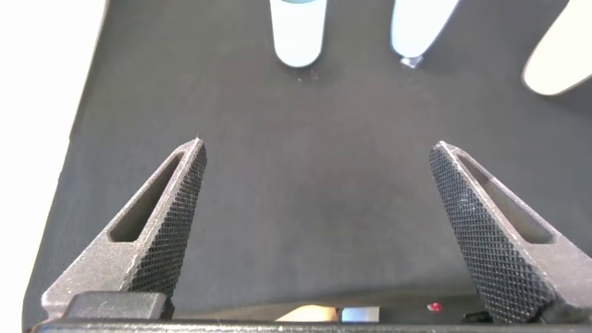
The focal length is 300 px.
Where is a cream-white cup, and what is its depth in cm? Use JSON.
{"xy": [561, 60], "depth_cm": 35.7}
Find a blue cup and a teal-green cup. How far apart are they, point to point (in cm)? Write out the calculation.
Blue cup: pixel (421, 28), depth ≈ 38.6 cm
Teal-green cup: pixel (299, 32), depth ≈ 37.1 cm
Offset in the image plane ≈ 16.0 cm
Depth offset = 38.6 - 37.1 = 1.5 cm
Straight-line distance = sqrt(offset in the image plane^2 + depth offset^2) = sqrt(16.0^2 + 1.5^2) = 16.1 cm
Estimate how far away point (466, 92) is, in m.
0.403
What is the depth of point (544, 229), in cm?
8.0
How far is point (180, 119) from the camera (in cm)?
39.8
